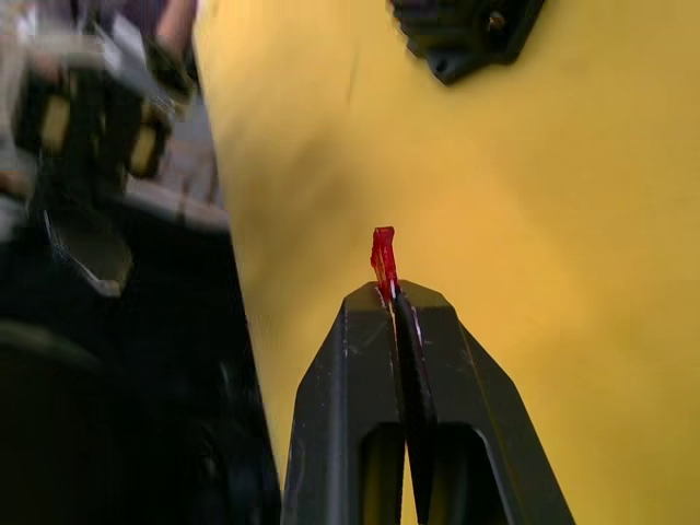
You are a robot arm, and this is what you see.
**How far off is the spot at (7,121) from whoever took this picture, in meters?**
0.182

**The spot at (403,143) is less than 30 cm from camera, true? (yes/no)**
yes

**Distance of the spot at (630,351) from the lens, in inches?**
4.4

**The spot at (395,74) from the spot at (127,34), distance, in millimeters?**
119

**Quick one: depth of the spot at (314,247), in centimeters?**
22.0

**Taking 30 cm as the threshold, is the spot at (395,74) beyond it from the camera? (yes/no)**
no

